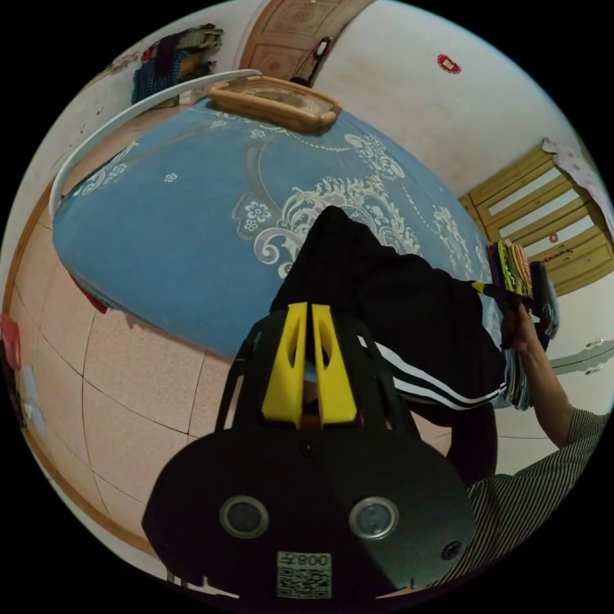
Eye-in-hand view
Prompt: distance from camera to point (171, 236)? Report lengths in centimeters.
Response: 22.8 centimeters

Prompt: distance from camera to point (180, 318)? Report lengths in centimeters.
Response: 22.6 centimeters

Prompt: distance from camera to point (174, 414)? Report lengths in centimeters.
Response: 64.8 centimeters

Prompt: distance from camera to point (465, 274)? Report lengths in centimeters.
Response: 59.2 centimeters

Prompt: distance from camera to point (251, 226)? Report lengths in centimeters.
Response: 28.3 centimeters

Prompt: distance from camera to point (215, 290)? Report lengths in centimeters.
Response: 24.5 centimeters

